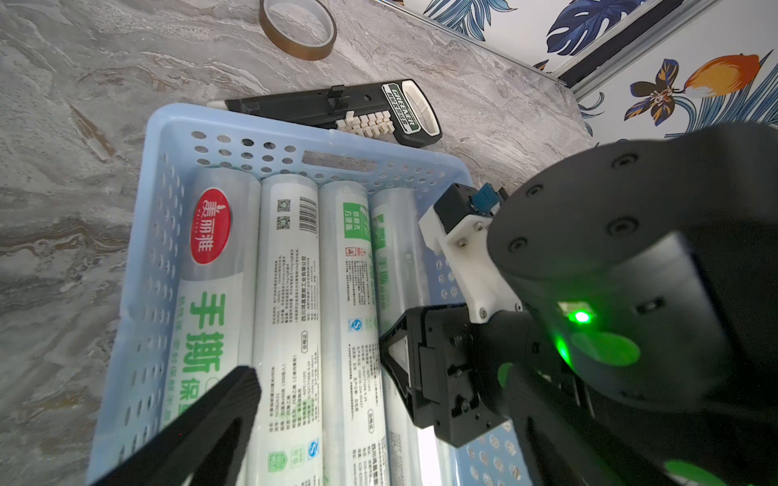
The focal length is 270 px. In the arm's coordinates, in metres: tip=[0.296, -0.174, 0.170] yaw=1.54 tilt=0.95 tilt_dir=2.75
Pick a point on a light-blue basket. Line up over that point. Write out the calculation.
Light-blue basket: at (195, 137)
Spot straight below the gripper: (307, 369)
Gap right in the image: about -0.096 m
Gap up in the image: about 0.137 m
Image right, in the arm's axes = (cos(yaw), sin(yaw)) = (cos(1.54), sin(1.54)) = (0.031, 1.000)
Image up, in the arm's axes = (-sin(yaw), cos(yaw)) = (-1.000, 0.031)
Move = gap right * image right + gap up * image up = -0.096 * (0.031, 1.000) + 0.137 * (-1.000, 0.031) = (-0.140, -0.092) m
Goal = tip + move = (0.296, -0.174) + (-0.140, -0.092) = (0.156, -0.266) m
Length of the move = sqrt((-0.140)^2 + (-0.092)^2) = 0.168 m
Already lined up (within 0.02 m)? 0.168 >= 0.02, so no
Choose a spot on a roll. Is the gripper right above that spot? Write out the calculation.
Roll: at (355, 429)
Spot straight below the gripper: (307, 369)
Gap right in the image: about 0.039 m
Gap up in the image: about -0.039 m
Image right, in the arm's axes = (cos(yaw), sin(yaw)) = (cos(1.54), sin(1.54)) = (0.031, 1.000)
Image up, in the arm's axes = (-sin(yaw), cos(yaw)) = (-1.000, 0.031)
Move = gap right * image right + gap up * image up = 0.039 * (0.031, 1.000) + (-0.039) * (-1.000, 0.031) = (0.040, 0.038) m
Goal = tip + move = (0.296, -0.174) + (0.040, 0.038) = (0.336, -0.136) m
Length of the move = sqrt(0.040^2 + 0.038^2) = 0.055 m
Lined up (within 0.02 m)? 0.055 >= 0.02, so no
